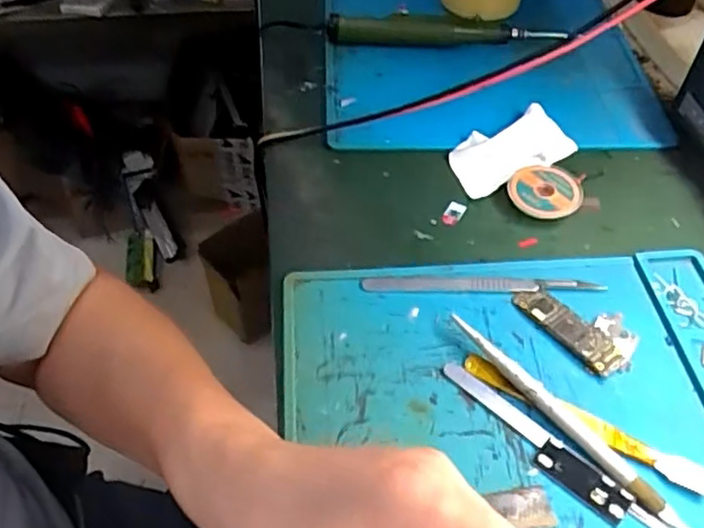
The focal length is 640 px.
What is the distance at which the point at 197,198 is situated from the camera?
54.59 inches

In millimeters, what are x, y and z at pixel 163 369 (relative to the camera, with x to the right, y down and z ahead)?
(-92, 52, 316)

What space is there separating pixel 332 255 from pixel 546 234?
13.1 centimetres

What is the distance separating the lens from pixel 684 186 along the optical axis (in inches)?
16.67

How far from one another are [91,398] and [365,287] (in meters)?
0.158

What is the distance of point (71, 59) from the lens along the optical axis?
59.55 inches

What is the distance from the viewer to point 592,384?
1.064 feet

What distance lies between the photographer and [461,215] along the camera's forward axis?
40.5cm

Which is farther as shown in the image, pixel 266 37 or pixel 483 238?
pixel 266 37

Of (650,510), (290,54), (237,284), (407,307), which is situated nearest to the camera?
(650,510)

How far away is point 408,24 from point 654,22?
0.193 meters

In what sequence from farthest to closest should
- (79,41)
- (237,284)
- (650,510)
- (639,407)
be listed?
(79,41) → (237,284) → (639,407) → (650,510)

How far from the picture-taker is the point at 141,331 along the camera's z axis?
1.160 feet

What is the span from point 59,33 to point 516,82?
4.423 ft

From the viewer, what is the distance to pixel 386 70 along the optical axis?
1.676ft

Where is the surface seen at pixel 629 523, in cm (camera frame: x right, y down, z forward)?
(12.0, 11.2, 28.0)

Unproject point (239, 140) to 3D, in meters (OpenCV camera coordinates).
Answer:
(-0.220, -0.241, 1.264)

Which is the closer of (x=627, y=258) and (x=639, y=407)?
(x=639, y=407)

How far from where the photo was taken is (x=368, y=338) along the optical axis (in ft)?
1.116

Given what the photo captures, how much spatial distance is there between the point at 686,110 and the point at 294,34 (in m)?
0.300

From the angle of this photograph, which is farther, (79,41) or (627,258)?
(79,41)

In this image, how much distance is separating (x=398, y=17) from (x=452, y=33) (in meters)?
0.045

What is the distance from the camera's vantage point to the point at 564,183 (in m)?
0.405
